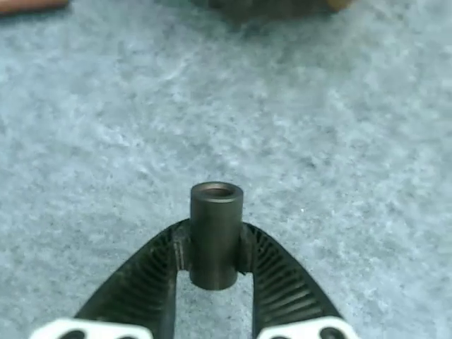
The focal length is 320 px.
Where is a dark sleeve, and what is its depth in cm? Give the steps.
Location: (215, 212)
Opposite edges: (215, 290), (217, 181)
Span in the image = sqrt((217 - 215)**2 + (290 - 181)**2) = 109 px
Actual span ~ 3.8 cm
Distance = focal length * actual span / span in the image = 320 * 3.8 / 109 = 11.2 cm
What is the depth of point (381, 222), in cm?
15.2
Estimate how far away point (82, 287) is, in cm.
16.0
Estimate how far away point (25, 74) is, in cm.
14.3
